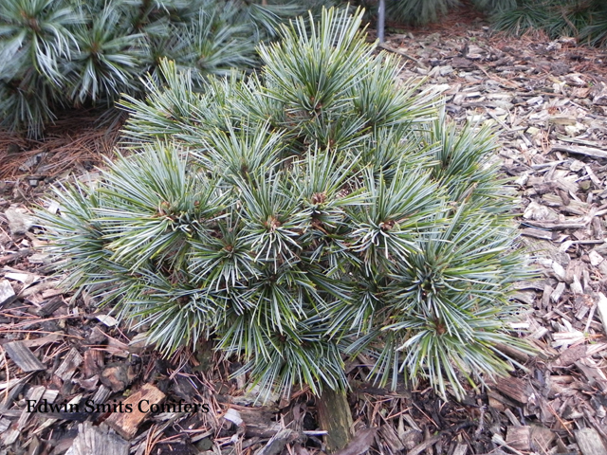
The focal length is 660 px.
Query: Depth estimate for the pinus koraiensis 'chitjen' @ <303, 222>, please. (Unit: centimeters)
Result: 52.3cm
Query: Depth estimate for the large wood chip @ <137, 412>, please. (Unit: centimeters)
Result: 62.7cm
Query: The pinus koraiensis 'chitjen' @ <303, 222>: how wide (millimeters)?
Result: 400mm
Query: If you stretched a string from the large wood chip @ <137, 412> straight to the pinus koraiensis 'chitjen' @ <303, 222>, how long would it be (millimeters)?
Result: 262mm
